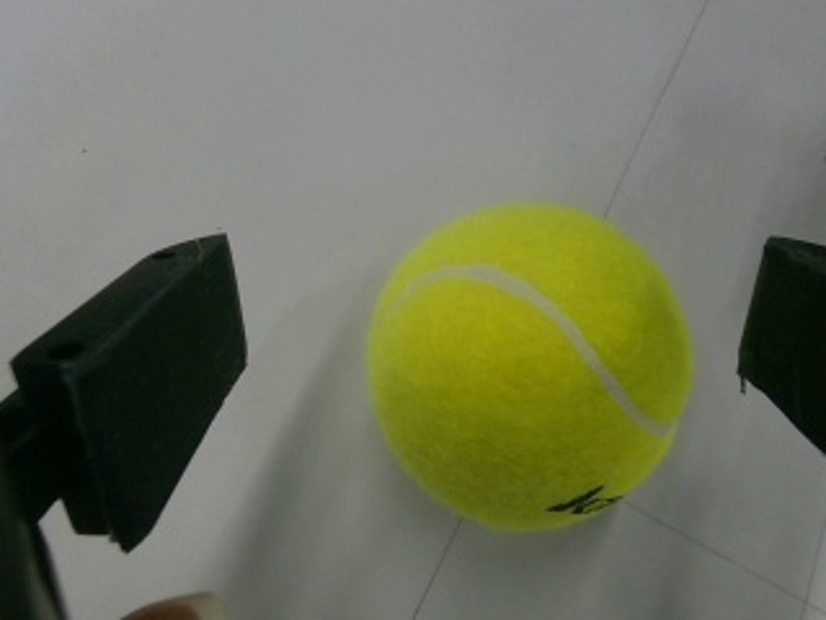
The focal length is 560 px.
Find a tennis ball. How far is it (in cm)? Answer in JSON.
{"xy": [530, 355], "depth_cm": 8.9}
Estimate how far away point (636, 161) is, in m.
0.181
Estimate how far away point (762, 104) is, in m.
0.196
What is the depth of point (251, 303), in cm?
14.7
